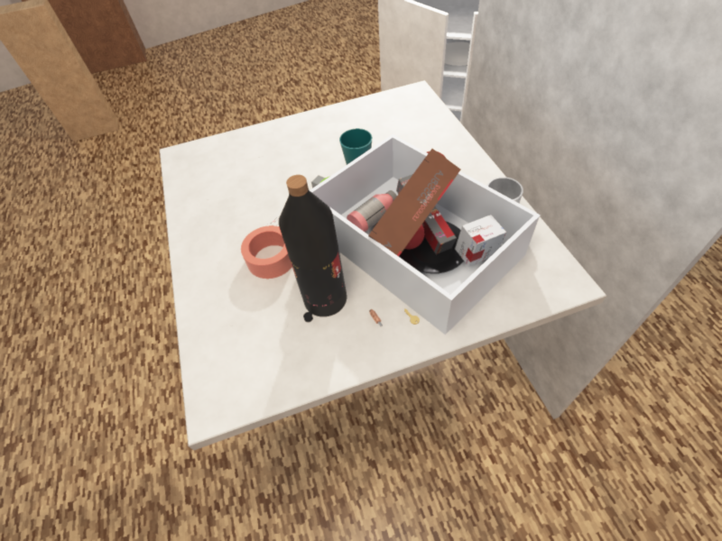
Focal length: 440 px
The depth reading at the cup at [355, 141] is 42.7 in.
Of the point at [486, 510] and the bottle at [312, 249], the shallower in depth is the bottle at [312, 249].
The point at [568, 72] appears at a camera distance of 38.5 in.
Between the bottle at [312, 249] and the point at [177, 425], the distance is 51.0 in.
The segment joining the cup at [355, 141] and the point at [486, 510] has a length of 48.0 in.
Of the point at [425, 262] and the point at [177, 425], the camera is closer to the point at [425, 262].
